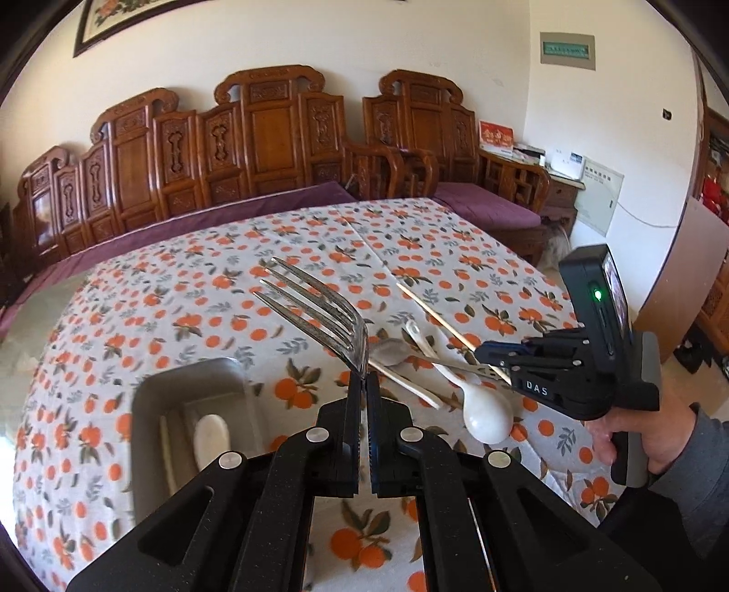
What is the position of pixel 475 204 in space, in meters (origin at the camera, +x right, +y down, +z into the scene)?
(0.468, -0.443, 1.051)

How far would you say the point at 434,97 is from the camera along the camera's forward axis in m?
1.186

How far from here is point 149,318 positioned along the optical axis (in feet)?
1.130

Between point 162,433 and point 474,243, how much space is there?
0.622 m

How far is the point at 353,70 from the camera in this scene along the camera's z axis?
1.030 meters

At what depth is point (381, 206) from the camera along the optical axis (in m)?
0.704

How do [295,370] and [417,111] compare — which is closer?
[295,370]

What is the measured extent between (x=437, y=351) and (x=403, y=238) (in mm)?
301

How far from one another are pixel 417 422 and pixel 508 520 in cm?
21.3

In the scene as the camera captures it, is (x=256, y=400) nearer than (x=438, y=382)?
Yes

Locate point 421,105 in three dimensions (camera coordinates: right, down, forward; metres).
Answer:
(0.306, -1.100, 1.191)

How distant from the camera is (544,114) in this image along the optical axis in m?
1.276

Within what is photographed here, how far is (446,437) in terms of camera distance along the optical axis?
235 mm

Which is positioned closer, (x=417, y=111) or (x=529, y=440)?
(x=529, y=440)

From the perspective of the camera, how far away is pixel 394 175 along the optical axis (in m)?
0.788

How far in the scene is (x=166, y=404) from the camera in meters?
0.227

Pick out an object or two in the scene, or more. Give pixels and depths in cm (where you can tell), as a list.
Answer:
- white spoon [483,410]: 23.3 cm
- metal fork [319,310]
- grey metal tray [192,378]: 22.9 cm

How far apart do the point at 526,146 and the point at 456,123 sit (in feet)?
1.858
